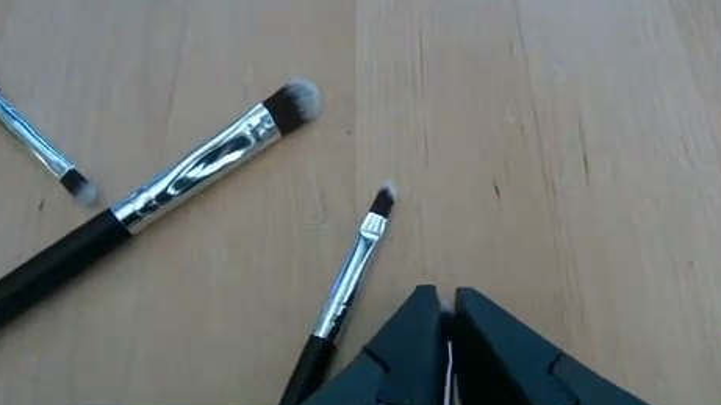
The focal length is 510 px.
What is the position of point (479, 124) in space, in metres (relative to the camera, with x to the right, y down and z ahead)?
(0.023, -0.015, 0.098)

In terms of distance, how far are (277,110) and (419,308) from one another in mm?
45

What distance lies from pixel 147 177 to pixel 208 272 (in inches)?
0.84

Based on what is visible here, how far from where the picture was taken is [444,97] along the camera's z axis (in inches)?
3.92

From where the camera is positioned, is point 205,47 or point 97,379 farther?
point 205,47

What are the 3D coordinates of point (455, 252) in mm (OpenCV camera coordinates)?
(17, 9, 89)

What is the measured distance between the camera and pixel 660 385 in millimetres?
81

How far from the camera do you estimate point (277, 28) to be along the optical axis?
0.105m

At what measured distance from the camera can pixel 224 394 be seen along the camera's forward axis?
0.266ft

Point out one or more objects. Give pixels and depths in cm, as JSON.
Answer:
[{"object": "thinnest brush", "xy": [352, 271], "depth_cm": 8.7}, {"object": "table", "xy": [642, 122], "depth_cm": 9.8}]

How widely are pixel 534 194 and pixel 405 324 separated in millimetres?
35

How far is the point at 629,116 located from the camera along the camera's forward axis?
9.8cm

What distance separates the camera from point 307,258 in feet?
0.291

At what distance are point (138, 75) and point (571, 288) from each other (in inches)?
3.56

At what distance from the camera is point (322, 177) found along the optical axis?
0.094 m

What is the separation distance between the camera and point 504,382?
68mm
